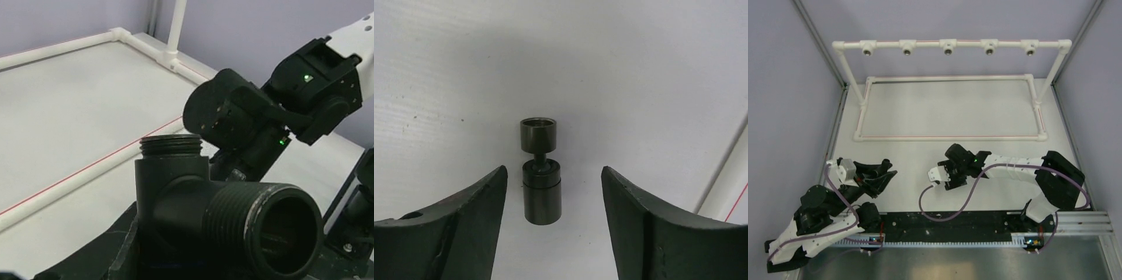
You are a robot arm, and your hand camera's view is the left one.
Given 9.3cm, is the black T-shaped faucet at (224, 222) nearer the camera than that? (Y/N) Y.
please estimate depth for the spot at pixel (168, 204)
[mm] 97mm.
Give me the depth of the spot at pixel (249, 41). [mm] 953mm.
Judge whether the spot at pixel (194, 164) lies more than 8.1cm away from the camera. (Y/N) Y.
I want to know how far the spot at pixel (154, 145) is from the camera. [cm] 10.6cm.
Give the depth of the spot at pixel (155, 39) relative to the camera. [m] 1.088m.
